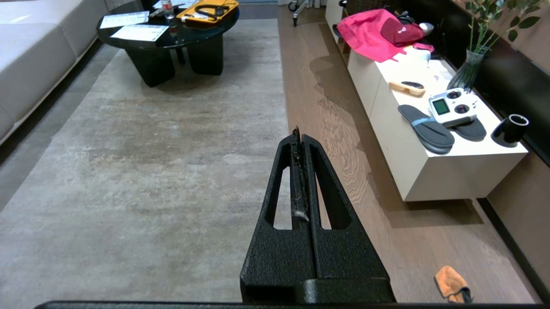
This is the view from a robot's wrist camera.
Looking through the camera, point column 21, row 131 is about 66.2 in away.
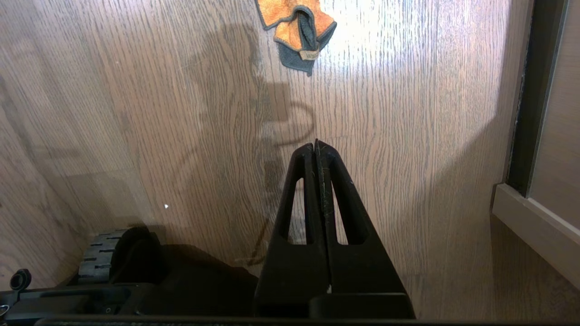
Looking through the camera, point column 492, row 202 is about 20.0 in away.
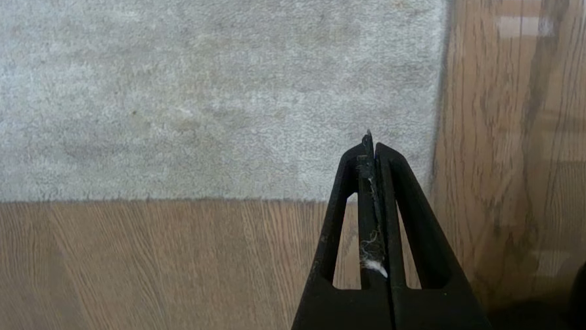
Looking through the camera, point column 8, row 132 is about 20.8 in away.
